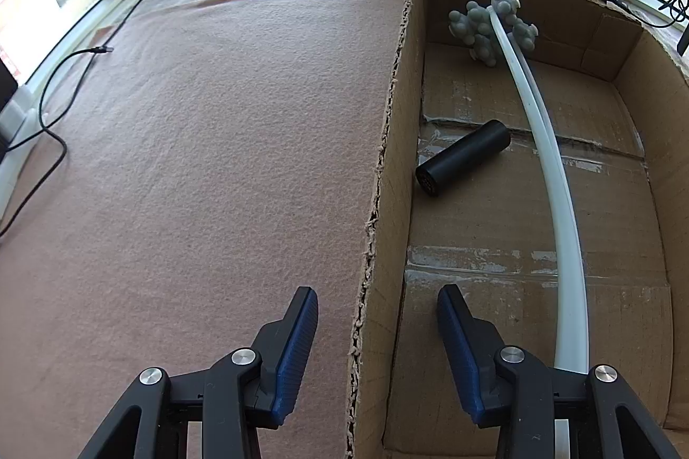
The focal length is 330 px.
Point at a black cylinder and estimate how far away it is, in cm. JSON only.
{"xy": [461, 157], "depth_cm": 14.4}
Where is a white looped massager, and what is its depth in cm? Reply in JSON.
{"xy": [548, 155], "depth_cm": 11.6}
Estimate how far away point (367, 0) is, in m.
0.240
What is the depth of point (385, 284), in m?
0.096
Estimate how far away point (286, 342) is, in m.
0.084
